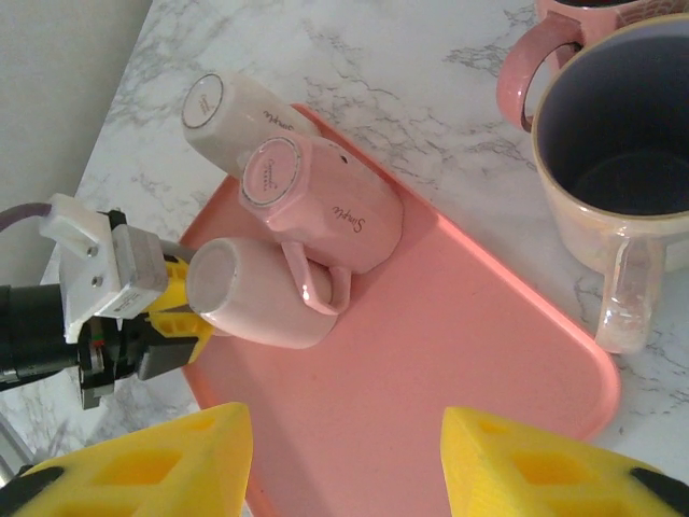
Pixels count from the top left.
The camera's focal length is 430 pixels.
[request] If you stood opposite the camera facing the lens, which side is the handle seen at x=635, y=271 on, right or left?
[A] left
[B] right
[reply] A
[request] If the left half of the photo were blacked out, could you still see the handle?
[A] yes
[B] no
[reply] A
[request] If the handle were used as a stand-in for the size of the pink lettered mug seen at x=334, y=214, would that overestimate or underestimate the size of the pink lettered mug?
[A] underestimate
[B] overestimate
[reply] A
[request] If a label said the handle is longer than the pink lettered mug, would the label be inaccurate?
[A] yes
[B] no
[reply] A
